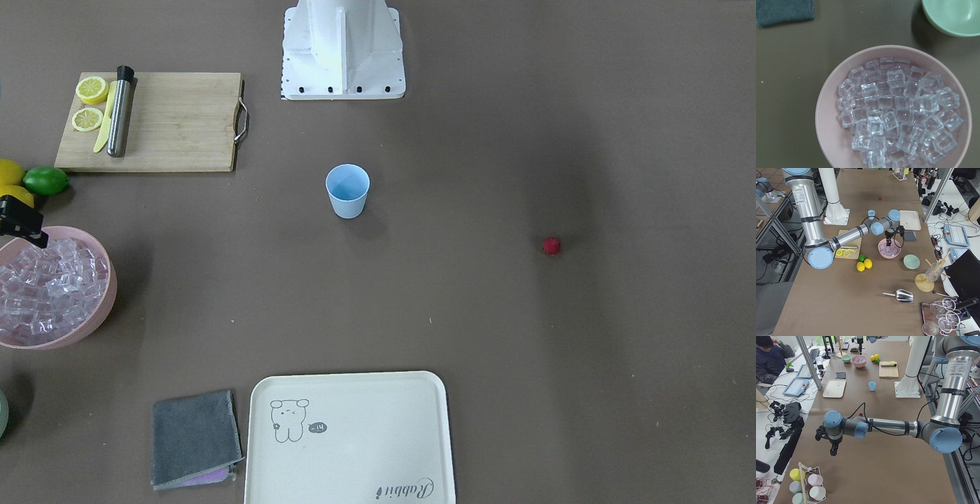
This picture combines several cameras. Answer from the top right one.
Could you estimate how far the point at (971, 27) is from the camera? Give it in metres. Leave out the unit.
0.270
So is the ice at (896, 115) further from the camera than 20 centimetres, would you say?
Yes
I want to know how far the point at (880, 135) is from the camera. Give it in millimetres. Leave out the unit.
254
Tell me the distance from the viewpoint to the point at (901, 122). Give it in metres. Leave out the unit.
0.250
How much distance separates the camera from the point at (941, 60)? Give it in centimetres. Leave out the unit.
29.2
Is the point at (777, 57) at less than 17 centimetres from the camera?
No
